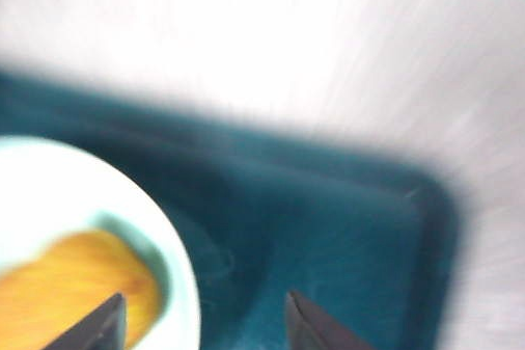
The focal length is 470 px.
Compared with the fingertips, the orange fruit seen at (60, 296) sits off to the side by 5.2 cm left.
The axial distance from the jaws to the orange fruit seen at (60, 296) is 3.9 cm.
